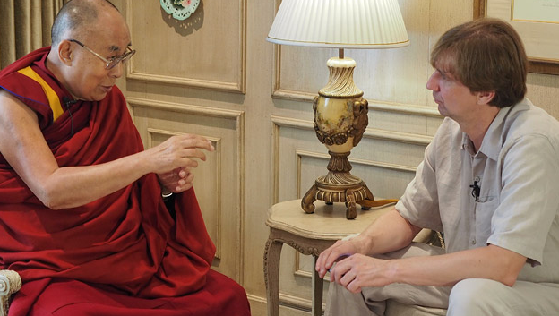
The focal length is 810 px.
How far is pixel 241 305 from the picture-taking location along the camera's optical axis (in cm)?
249

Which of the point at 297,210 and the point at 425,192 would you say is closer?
the point at 425,192

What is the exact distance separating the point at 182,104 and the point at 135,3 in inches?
20.1

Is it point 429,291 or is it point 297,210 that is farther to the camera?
point 297,210

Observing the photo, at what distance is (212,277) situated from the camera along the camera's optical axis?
2552 mm

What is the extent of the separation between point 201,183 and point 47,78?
1.34 metres

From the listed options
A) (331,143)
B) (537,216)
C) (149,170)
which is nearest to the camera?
(537,216)

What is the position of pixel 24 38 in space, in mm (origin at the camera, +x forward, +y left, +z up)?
(3367, 1064, 501)

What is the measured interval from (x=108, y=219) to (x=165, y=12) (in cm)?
141

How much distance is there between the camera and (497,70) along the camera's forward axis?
6.63ft

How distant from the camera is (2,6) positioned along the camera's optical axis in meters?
3.29

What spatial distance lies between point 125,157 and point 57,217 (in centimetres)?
26

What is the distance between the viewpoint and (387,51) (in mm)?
3059

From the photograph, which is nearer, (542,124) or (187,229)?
(542,124)

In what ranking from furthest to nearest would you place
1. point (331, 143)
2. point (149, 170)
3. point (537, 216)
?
point (331, 143) > point (149, 170) > point (537, 216)

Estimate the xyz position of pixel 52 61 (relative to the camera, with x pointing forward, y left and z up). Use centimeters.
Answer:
(244, 69, 29)

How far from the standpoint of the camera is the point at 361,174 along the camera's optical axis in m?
3.20

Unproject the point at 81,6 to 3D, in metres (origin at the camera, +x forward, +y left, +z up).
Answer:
(2.40, 0.59, 0.45)

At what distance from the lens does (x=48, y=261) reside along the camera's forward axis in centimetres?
227

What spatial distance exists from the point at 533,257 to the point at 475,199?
29 cm

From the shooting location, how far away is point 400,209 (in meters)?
2.37

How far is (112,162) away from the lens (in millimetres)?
2312

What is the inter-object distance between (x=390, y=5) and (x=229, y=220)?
137cm
